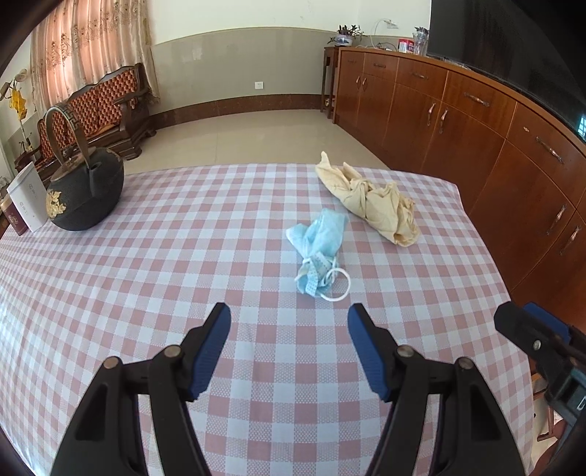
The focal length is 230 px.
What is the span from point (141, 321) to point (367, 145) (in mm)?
1640

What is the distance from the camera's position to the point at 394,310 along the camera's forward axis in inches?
6.41

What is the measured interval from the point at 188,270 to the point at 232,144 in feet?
5.01

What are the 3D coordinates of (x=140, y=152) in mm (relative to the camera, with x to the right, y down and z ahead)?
(-1244, -836, 1487)

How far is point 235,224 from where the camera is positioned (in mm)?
231

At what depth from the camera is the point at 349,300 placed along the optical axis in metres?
0.17

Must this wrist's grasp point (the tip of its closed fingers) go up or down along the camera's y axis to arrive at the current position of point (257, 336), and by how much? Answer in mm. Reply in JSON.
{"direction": "down", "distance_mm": 28}

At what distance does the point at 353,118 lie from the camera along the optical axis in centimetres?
145.7

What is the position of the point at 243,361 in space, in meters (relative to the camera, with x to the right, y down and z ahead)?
(-0.030, 0.078, 0.140)

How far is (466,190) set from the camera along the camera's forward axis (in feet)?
2.32

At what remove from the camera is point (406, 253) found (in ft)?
0.66

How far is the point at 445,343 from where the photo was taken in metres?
0.14

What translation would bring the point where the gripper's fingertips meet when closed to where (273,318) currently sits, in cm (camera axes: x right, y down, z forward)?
(-0.9, 1.7, 3.2)

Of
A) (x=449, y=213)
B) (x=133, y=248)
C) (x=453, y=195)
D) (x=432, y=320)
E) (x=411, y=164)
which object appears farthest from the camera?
(x=411, y=164)

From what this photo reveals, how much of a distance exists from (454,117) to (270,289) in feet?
3.50

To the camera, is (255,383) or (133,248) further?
(133,248)

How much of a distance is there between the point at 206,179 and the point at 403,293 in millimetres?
283

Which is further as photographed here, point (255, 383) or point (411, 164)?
point (411, 164)

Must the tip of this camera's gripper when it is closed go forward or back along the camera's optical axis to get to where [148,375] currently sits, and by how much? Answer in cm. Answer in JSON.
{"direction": "back", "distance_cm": 7.4}

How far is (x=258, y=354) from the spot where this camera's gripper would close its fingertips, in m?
0.04

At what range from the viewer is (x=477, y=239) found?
21.6cm

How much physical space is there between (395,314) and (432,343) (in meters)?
0.04

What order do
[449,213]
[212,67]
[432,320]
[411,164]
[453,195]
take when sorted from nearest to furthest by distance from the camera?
1. [432,320]
2. [449,213]
3. [453,195]
4. [411,164]
5. [212,67]

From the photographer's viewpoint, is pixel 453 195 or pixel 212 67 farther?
pixel 212 67

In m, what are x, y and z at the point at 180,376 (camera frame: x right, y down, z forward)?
(-0.037, 0.044, 0.062)

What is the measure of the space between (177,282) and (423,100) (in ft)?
4.08

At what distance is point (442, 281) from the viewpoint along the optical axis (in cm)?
17.8
